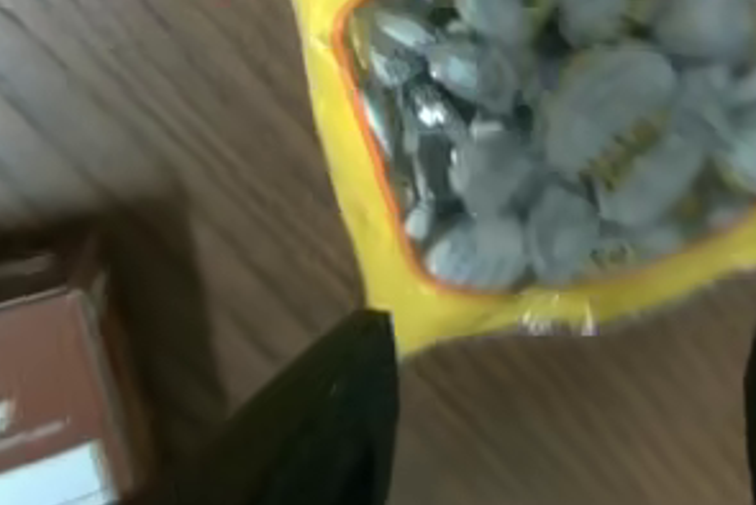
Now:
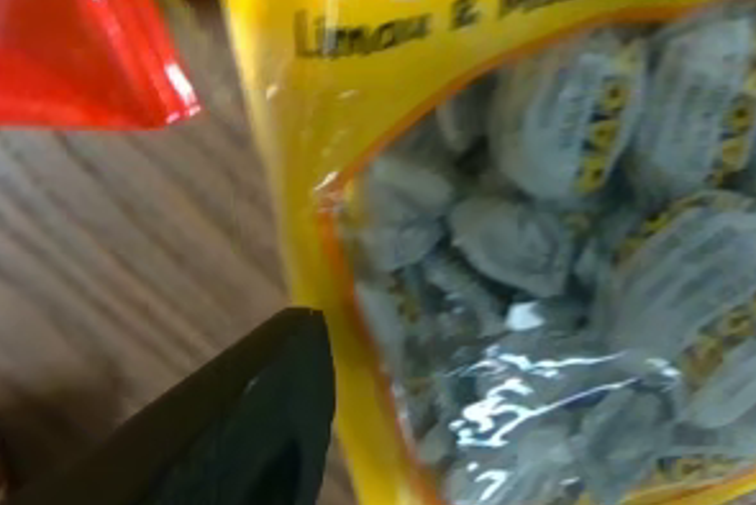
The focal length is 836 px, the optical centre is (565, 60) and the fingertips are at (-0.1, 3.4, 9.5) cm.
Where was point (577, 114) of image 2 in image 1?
out of view
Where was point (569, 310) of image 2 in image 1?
[516, 125]
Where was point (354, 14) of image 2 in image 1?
out of view
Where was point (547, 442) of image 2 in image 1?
[504, 230]
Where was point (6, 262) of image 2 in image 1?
[103, 94]
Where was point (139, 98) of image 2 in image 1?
out of view
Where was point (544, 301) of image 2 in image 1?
[497, 118]
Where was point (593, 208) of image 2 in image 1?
[532, 49]
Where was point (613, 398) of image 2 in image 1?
[553, 198]
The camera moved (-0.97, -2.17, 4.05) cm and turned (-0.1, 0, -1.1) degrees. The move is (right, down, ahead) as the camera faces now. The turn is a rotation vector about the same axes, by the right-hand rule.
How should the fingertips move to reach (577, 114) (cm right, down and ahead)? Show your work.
In image 1: out of view, so can't triangulate
Depth ≈ 9.7 cm
Right of the camera = (x - centre x) × depth / focal length = (577 - 565) × 9.7 / 836 = 0.1 cm
Down from the camera = (y - centre y) × depth / focal length = (114 - 60) × 9.7 / 836 = 0.6 cm
From the fingertips = (right, down, depth) - fingertips = (0.1, 0.6, 9.7) - (-0.1, 3.4, 9.5) = (0.2, -2.8, 0.2) cm
Between the fingers? no
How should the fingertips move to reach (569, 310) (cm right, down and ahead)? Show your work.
In image 1: (516, 125)
Lens distortion: small
Corrected for the turn = (516, 125) rotated by (0.1, 0, 1.1) degrees = (515, 123)
Shift in y = 123 - 310 = -187 px
Pixels from centre = 123 - 60 = 63 px
Depth = (focal length × move down - pixels from centre × move ahead) / shift = (836 × (-2.17) - 63 × 4.05) / (-187) = (-1814.12 - 255.15) / (-187) = -2069.27 / (-187) = 11.1 cm
Right of the camera = (x - centre x) × depth / focal length = (569 - 565) × 11.1 / 836 = 0.1 cm
Down from the camera = (y - centre y) × depth / focal length = (310 - 60) × 11.1 / 836 = 3.3 cm
From the fingertips = (right, down, depth) - fingertips = (0.1, 3.3, 11.1) - (-0.1, 3.4, 9.5) = (0.2, -0.1, 1.6) cm
Between the fingers? maybe
